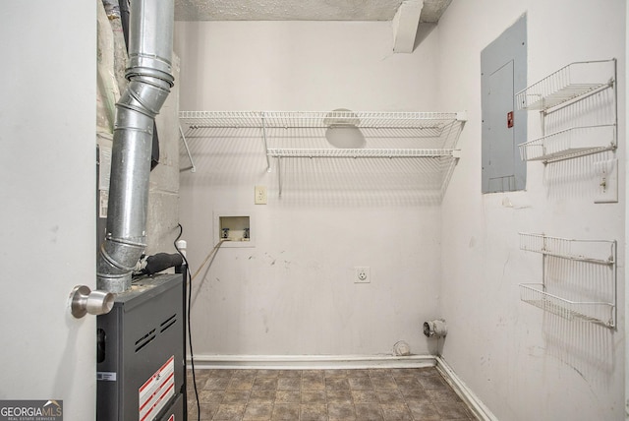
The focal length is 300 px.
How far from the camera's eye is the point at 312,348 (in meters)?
2.15

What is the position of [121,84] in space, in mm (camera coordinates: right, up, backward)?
(-727, 475, -1144)

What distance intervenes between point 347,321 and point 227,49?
211 centimetres

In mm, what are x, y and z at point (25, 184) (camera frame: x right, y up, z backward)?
(-498, 45, -523)

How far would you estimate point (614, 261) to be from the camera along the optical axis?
907 millimetres

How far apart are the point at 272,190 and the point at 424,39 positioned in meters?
1.52

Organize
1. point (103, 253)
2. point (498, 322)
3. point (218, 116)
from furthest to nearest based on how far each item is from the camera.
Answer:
point (218, 116), point (498, 322), point (103, 253)

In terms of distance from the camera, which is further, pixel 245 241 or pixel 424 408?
pixel 245 241

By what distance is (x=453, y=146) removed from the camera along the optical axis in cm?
196

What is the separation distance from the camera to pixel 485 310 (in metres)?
1.61

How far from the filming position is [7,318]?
1.64 ft

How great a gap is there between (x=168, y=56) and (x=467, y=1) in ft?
5.68

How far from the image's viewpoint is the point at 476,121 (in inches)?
66.6

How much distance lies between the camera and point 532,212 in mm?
1257

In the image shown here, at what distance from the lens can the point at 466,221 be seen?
1808mm

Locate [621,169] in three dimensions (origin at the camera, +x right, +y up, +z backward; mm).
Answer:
(897, 119, -887)

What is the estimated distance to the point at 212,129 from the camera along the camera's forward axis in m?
2.15

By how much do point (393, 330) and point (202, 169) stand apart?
1.78 meters

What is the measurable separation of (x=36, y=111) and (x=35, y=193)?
0.48ft

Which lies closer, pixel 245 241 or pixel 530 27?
pixel 530 27

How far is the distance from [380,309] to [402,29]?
6.34 ft

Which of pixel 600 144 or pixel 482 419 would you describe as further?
pixel 482 419

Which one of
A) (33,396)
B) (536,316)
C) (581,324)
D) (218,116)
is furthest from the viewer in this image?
(218,116)
